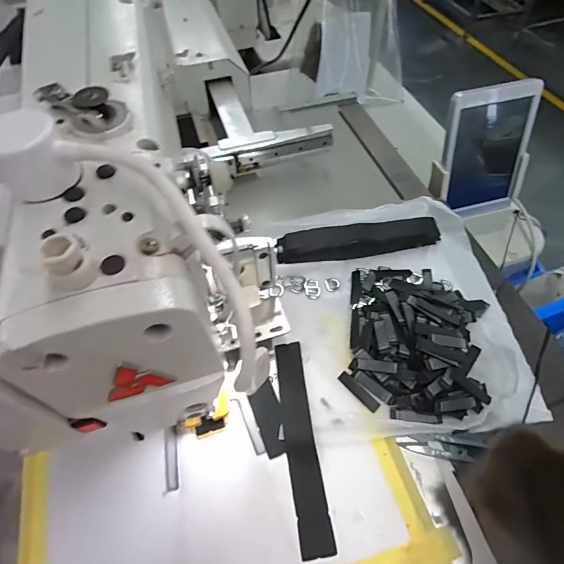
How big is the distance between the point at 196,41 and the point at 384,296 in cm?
58.3

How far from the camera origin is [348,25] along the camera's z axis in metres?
0.812

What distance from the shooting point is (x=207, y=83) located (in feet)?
2.212

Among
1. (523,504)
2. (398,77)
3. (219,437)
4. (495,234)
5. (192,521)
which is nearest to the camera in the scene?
(523,504)

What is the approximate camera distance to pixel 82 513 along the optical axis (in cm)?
34.6

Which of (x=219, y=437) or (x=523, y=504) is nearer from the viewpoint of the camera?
(x=523, y=504)

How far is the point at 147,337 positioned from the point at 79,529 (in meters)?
0.278

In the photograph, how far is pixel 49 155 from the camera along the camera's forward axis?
0.653 ft

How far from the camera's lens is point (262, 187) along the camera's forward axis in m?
0.631

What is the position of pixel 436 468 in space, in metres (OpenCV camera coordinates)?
(0.153, 0.185, 0.370)

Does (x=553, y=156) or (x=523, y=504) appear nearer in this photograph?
(x=523, y=504)

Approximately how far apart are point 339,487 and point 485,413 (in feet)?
0.547

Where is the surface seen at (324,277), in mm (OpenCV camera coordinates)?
(55, -6, 488)

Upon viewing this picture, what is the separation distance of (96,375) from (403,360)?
31.0 cm

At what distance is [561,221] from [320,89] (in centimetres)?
177.6

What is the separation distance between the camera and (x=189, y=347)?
201mm

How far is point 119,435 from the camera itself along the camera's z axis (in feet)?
1.222

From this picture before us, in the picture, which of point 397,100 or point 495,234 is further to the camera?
point 397,100

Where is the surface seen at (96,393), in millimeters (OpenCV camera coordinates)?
(-102, 62, 206)

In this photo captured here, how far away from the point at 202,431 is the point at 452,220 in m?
0.420

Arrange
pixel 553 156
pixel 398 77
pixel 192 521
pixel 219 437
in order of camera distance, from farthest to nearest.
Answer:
1. pixel 553 156
2. pixel 398 77
3. pixel 219 437
4. pixel 192 521

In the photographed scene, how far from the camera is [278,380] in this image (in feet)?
1.352

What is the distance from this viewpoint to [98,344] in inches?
6.92
